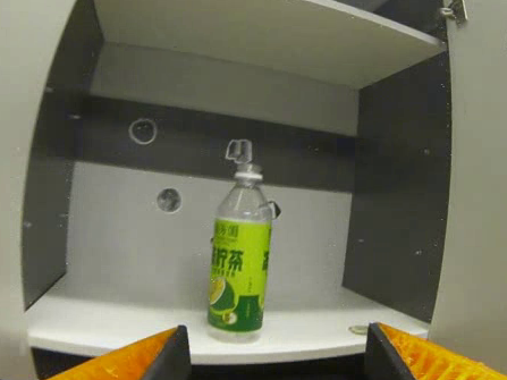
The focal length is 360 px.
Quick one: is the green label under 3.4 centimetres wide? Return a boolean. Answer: False
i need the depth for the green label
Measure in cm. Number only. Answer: 34.2
